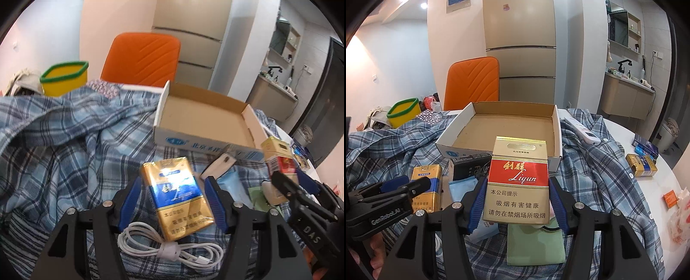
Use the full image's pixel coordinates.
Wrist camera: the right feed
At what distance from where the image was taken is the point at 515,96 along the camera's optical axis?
1020 millimetres

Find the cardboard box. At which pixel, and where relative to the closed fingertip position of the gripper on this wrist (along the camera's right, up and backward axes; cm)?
[509,129], offset (-2.1, 7.4, -18.7)

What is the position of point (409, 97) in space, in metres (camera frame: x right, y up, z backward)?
(-2.467, 1.087, -2.093)

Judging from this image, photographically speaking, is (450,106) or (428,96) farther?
(428,96)

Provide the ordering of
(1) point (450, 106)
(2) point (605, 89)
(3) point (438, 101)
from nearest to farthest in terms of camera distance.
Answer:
(1) point (450, 106)
(2) point (605, 89)
(3) point (438, 101)

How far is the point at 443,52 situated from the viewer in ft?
3.722

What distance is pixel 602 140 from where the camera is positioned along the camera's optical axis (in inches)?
9.74

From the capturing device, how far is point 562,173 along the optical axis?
218mm

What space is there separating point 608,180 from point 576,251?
186 millimetres

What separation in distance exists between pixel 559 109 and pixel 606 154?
0.258 meters

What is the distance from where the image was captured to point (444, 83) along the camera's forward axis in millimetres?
1426

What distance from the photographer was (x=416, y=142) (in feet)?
0.897

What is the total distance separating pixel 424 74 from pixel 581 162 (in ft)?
11.784

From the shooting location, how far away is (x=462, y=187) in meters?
0.157

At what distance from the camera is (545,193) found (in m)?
0.107

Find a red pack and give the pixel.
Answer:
(518, 183)

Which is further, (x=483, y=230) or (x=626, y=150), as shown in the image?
(x=626, y=150)

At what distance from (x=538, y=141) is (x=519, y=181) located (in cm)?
5.0

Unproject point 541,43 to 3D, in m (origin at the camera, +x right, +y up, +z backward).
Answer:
(0.170, 0.735, -0.729)
